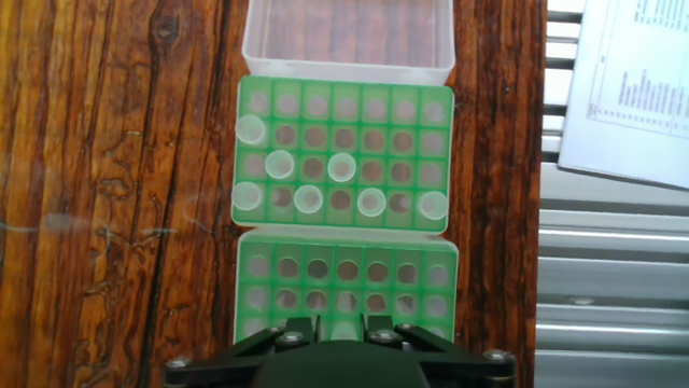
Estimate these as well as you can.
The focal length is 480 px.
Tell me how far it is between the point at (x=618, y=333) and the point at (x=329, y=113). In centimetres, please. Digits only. 31
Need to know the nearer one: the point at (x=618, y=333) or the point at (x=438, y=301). point at (x=438, y=301)
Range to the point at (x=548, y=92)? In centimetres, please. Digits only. 40
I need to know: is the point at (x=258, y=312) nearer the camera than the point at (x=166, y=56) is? yes
